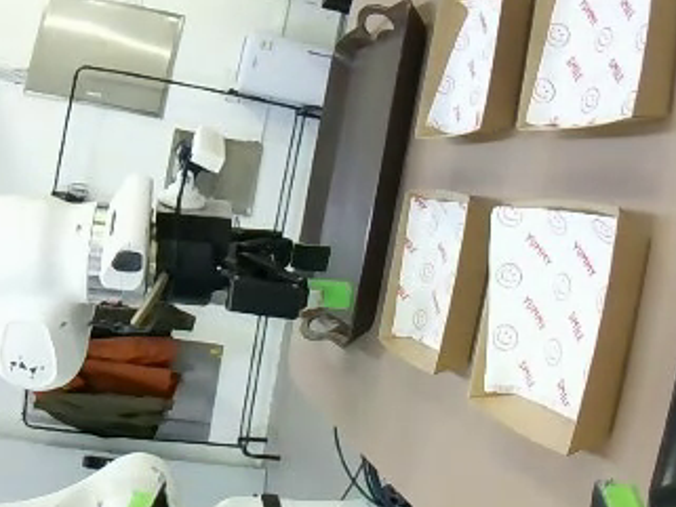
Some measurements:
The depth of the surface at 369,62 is 95 cm.
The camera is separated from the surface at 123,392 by 401 cm.
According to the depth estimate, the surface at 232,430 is 437 cm from the camera.
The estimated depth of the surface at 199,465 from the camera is 425 cm.
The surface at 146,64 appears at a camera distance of 411 cm.
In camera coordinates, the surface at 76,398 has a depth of 394 cm.
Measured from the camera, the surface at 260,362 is 436 cm away.
